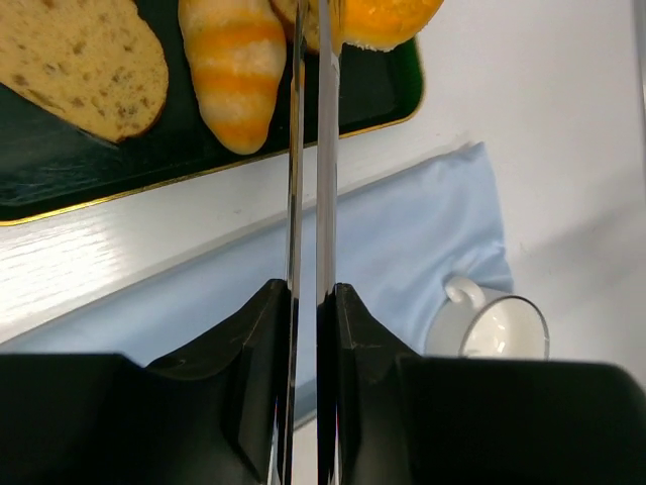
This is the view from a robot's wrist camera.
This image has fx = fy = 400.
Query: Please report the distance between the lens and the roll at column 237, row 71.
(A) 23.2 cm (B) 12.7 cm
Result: A
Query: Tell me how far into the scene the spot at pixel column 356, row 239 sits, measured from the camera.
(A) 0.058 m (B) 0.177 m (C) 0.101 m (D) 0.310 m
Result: D
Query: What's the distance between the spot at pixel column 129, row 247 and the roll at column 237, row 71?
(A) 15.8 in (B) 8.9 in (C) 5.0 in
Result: C
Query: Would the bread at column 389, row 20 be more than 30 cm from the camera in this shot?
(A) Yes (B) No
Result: B
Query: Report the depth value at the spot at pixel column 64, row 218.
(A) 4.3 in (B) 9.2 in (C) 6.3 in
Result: B
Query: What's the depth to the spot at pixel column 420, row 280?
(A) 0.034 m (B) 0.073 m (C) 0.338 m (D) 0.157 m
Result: C
